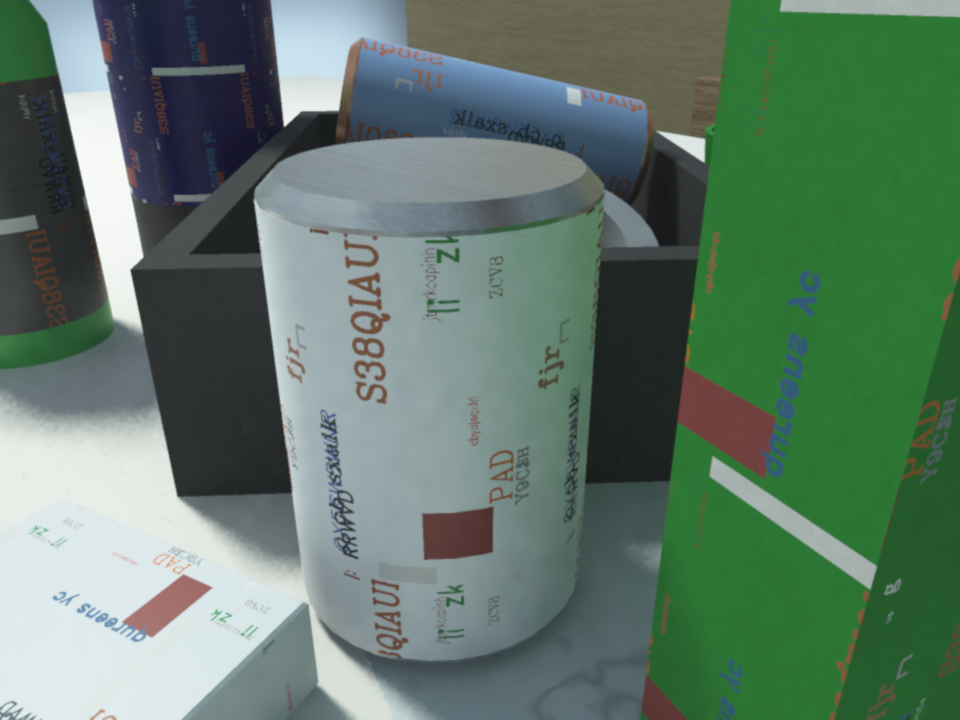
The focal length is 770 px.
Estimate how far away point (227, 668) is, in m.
0.151
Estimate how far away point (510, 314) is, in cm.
14.4
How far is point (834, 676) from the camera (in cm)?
10.5
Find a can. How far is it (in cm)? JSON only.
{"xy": [492, 109], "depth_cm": 32.0}
